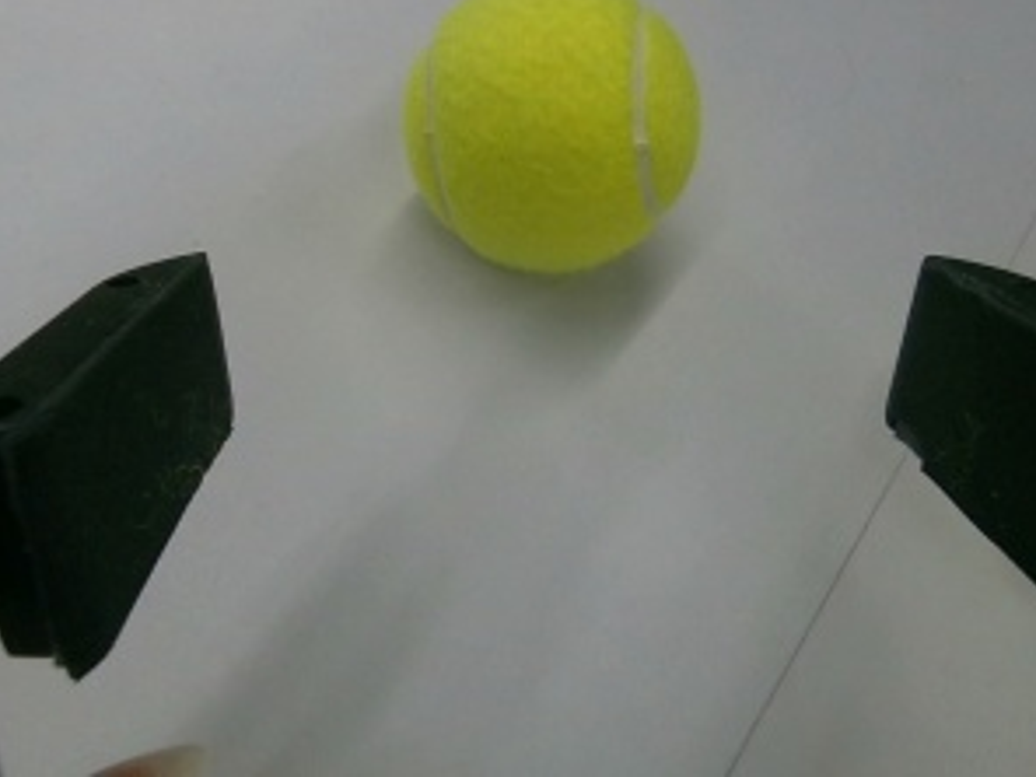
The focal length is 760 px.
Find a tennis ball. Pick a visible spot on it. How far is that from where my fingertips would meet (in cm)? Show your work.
Where the fingertips would meet: pixel (544, 324), depth ≈ 10.8 cm
Tennis ball: pixel (551, 103), depth ≈ 14.5 cm
Forward = object depth − fingertip depth = 14.5 − 10.8 = 3.7 cm
Right of the fingertips ≈ 0.3 cm
Down from the fingertips ≈ -4.4 cm
Distance = √(forward² + right² + down²) = √(3.7² + 0.3² + (-4.4)²) = 5.8 cm
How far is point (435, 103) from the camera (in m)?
0.155
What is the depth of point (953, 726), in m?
0.149
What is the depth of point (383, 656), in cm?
14.0
